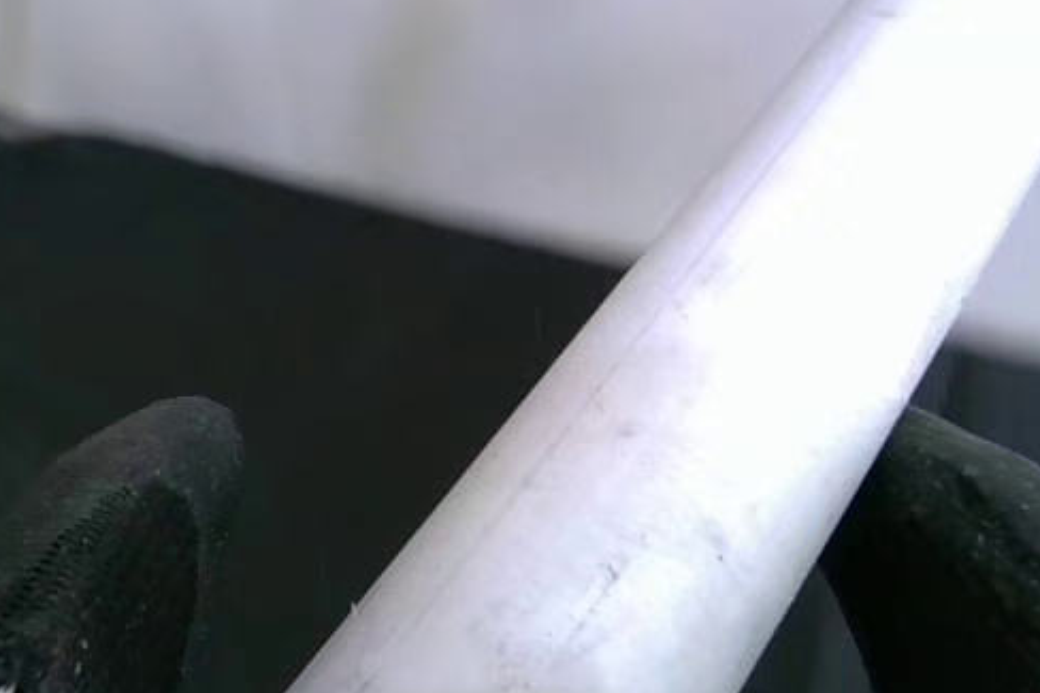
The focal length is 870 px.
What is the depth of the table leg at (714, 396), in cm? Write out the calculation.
True span ~ 3.1 cm
Opposite edges: (603, 305), (848, 505)
Apparent span = sqrt((848 - 603)**2 + (505 - 305)**2) = 316 px
Depth = focal length * true span / apparent span = 870 * 3.1 / 316 = 8.5 cm
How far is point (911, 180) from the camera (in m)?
0.090
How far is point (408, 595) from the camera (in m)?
0.078
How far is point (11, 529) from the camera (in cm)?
7.1
